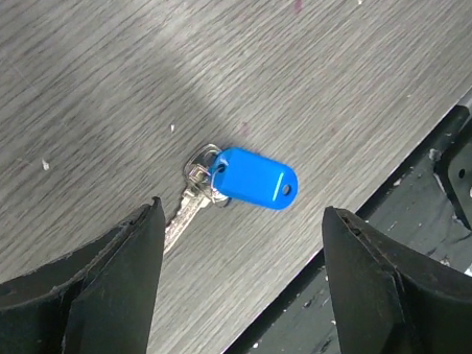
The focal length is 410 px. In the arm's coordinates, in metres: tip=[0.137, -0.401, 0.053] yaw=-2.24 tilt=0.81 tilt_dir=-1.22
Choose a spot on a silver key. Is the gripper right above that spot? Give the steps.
Silver key: at (198, 194)
Going straight down, the gripper lands at: (205, 192)
Gap right in the image ≈ -0.003 m
Gap up in the image ≈ -0.001 m
Image right, in the arm's axes = (cos(yaw), sin(yaw)) = (cos(-2.24), sin(-2.24)) = (-0.620, -0.784)
Image up, in the arm's axes = (-sin(yaw), cos(yaw)) = (0.784, -0.620)
Move = gap right · image right + gap up · image up = -0.003 · (-0.620, -0.784) + (-0.001) · (0.784, -0.620) = (0.001, 0.003) m
Goal = tip + move = (0.137, -0.401) + (0.001, 0.003) = (0.138, -0.398) m
Length of the move = √(0.001² + 0.003²) = 0.003 m
Lined up (within 0.02 m)? 0.003 < 0.02, so yes
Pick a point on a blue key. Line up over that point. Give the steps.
Blue key: at (248, 177)
Going straight down, the gripper lands at: (205, 192)
Gap right in the image ≈ 0.018 m
Gap up in the image ≈ 0.006 m
Image right, in the arm's axes = (cos(yaw), sin(yaw)) = (cos(-2.24), sin(-2.24)) = (-0.620, -0.784)
Image up, in the arm's axes = (-sin(yaw), cos(yaw)) = (0.784, -0.620)
Move = gap right · image right + gap up · image up = 0.018 · (-0.620, -0.784) + 0.006 · (0.784, -0.620) = (-0.006, -0.018) m
Goal = tip + move = (0.137, -0.401) + (-0.006, -0.018) = (0.131, -0.419) m
Length of the move = √((-0.006)² + (-0.018)²) = 0.019 m
Already lined up (within 0.02 m)? 0.019 < 0.02, so yes
